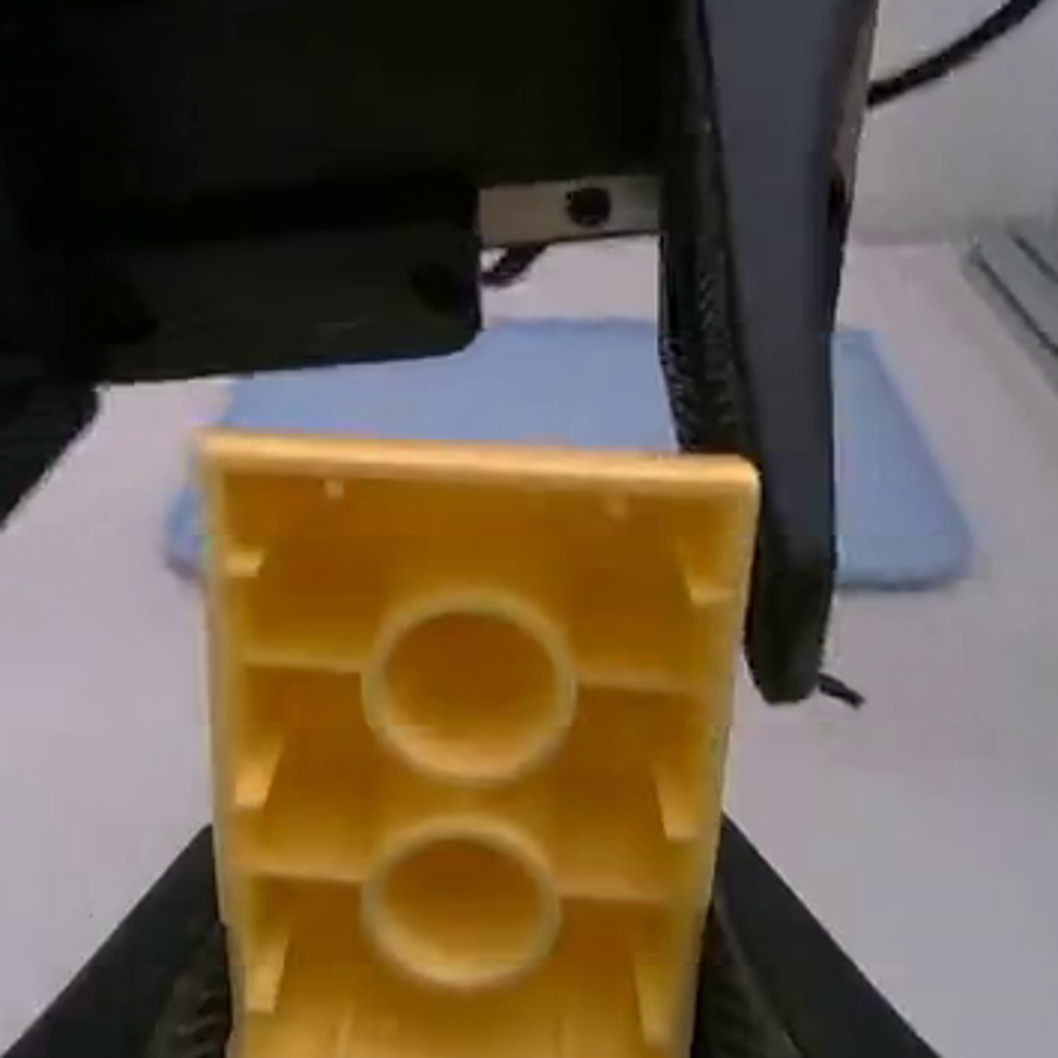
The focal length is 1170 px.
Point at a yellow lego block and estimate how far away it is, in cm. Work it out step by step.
Location: (470, 805)
Endpoints: (213, 768), (721, 796)
Size in the image = sqrt((721 - 213)**2 + (796 - 768)**2) = 509 px
True size ~ 3.3 cm
Depth = focal length * true size / size in the image = 1170 * 3.3 / 509 = 7.6 cm
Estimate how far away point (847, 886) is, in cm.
39.0
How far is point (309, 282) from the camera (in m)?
0.146
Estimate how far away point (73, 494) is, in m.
0.626
